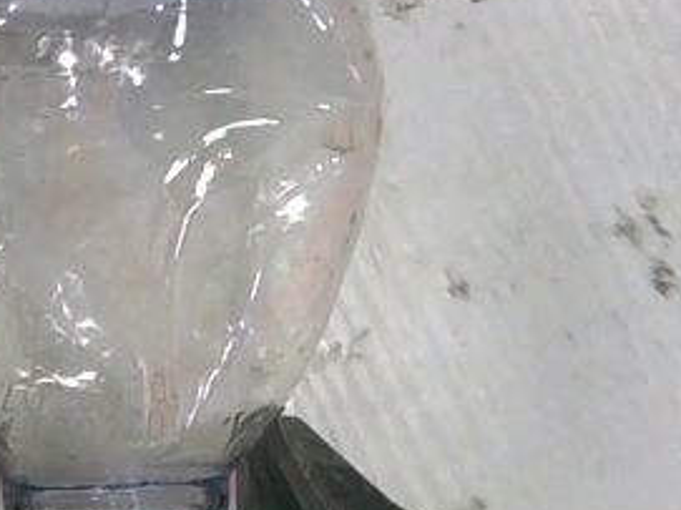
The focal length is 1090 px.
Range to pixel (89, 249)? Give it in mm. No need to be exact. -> 112 mm.
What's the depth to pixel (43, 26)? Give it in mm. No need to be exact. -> 112 mm.
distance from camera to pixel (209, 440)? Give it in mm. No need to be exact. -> 117 mm.
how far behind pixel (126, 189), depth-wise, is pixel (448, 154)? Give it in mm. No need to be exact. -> 77 mm.
